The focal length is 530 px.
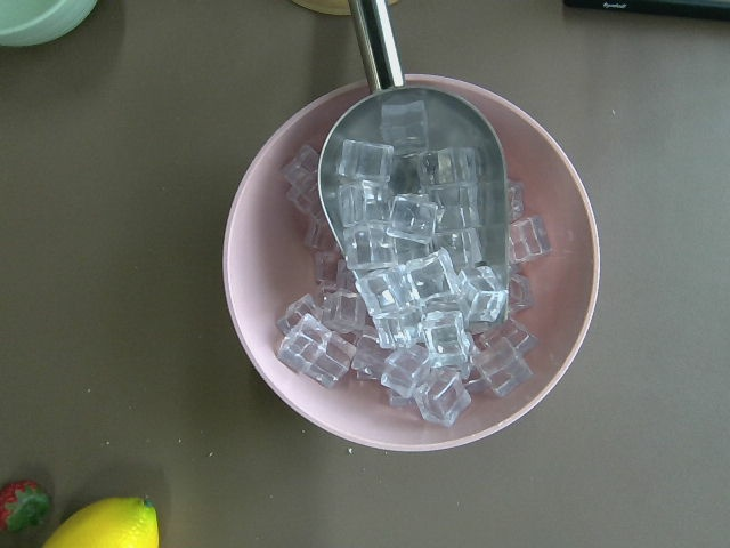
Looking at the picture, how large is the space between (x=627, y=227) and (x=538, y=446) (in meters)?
0.17

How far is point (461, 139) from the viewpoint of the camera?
0.28m

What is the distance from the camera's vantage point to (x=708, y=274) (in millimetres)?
376

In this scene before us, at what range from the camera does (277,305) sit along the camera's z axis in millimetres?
327

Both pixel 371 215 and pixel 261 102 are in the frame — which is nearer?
pixel 371 215

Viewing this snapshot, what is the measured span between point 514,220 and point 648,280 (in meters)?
0.12

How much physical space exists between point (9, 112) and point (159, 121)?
0.11m

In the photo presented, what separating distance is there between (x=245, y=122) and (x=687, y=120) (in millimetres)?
318

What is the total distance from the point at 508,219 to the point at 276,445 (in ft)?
0.74

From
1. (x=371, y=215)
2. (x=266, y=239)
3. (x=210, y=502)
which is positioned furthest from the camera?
(x=210, y=502)

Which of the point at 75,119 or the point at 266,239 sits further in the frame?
the point at 75,119

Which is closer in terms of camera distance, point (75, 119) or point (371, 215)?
point (371, 215)

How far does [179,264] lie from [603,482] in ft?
1.11

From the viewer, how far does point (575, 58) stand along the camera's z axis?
379 millimetres

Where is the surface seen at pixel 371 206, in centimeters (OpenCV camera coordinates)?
(0.3, -3.6, 29.0)

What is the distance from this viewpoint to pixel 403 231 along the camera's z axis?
28.8cm

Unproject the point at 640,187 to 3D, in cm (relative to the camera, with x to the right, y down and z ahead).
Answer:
(19.6, -6.1, 37.8)

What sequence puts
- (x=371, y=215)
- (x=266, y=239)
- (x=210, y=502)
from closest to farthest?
(x=371, y=215) → (x=266, y=239) → (x=210, y=502)

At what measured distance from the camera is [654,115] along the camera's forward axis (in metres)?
0.38

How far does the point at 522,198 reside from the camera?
32.6 cm

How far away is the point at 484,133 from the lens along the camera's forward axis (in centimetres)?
26.5

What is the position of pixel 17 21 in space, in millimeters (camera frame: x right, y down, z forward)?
(-244, -175, 366)

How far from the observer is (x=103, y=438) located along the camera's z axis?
0.37 m
